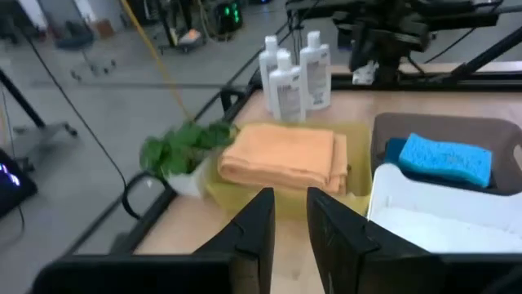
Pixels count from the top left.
The forward distance from the fingertips along the gripper's axis to the yellow tray at (232, 195) is 26.4 centimeters.
To line the gripper up with the yellow tray at (232, 195), it needs to move 5.8 centimeters left.
Projected onto the approach axis, the distance from the fingertips to the orange-tan cloth at (278, 156) comes to 28.2 centimeters.
